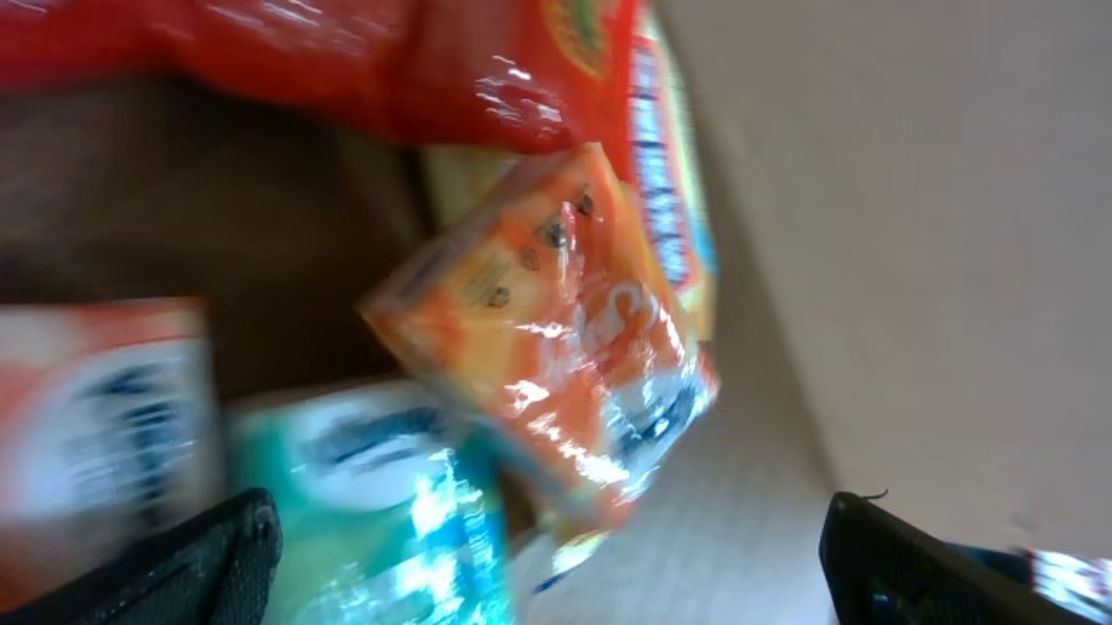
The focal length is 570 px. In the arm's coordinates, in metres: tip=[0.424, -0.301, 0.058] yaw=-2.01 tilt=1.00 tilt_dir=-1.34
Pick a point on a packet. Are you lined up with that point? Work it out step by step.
Packet: at (376, 476)
Where the gripper would land if lowered vertically: (435, 494)
Gap right in the picture ≈ -0.014 m
Gap up in the picture ≈ 0.006 m
Picture right, in the arm's axes = (cos(yaw), sin(yaw)) = (cos(-2.01), sin(-2.01)) = (-0.425, -0.905)
Picture up, in the arm's axes = (-sin(yaw), cos(yaw)) = (0.905, -0.425)
Move = gap right * picture right + gap up * picture up = -0.014 * (-0.425, -0.905) + 0.006 * (0.905, -0.425) = (0.011, 0.010) m
Target = tip + move = (0.424, -0.301) + (0.011, 0.010) = (0.435, -0.291) m
Distance to move = sqrt(0.011^2 + 0.010^2) = 0.015 m
Lined up (within 0.02 m)? 0.015 < 0.02, so yes
